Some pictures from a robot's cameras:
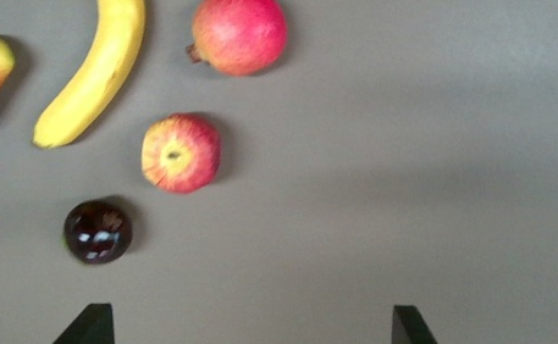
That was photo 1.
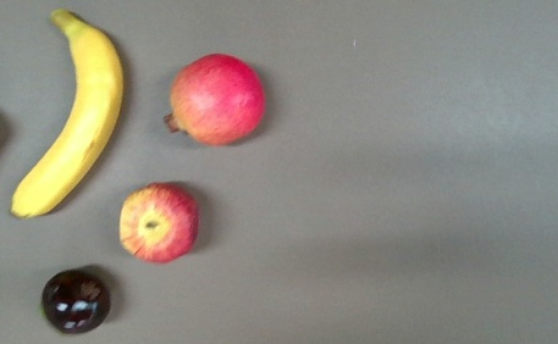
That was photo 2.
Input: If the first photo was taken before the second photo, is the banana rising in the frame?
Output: no
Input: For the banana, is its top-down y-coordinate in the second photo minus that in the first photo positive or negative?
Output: positive
